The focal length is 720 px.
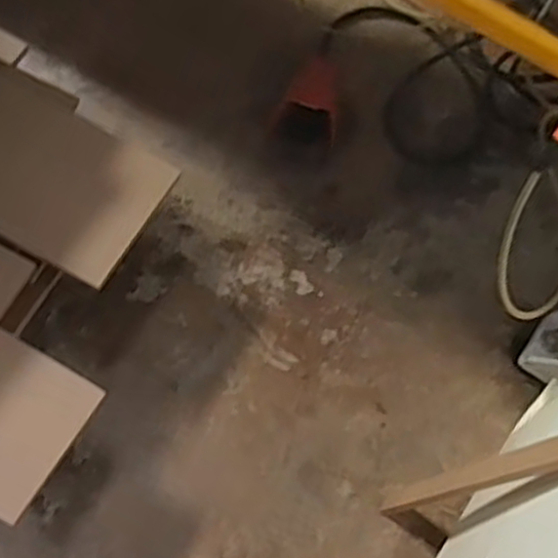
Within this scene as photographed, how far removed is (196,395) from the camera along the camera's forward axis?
156.6 cm

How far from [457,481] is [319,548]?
0.359 m

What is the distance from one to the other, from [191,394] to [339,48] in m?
1.027

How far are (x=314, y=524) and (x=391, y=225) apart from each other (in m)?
0.755

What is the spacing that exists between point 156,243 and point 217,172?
9.58 inches

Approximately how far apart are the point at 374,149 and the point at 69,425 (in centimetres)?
110.6

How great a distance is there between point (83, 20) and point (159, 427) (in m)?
1.103

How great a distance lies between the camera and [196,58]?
201.3cm

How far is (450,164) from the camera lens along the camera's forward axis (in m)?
1.926

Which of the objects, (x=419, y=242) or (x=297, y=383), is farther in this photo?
(x=419, y=242)

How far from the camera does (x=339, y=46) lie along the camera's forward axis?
2071mm

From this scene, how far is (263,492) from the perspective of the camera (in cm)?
148.7

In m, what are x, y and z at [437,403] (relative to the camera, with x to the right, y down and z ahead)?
(0.346, 0.280, 1.624)

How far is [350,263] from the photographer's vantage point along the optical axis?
1.787 m

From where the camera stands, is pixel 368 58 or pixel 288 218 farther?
pixel 368 58

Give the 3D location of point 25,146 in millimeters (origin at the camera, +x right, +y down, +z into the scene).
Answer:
(-508, -259, 1475)

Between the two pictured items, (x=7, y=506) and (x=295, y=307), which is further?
(x=295, y=307)

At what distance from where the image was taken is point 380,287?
1761 mm

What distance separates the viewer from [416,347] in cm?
168.9

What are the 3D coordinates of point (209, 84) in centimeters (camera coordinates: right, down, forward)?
(-18.8, -48.6, 200.1)

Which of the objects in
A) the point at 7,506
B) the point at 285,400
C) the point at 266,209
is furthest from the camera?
the point at 266,209

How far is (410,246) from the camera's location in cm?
181.9

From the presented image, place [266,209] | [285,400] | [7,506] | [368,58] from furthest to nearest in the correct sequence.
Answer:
[368,58]
[266,209]
[285,400]
[7,506]
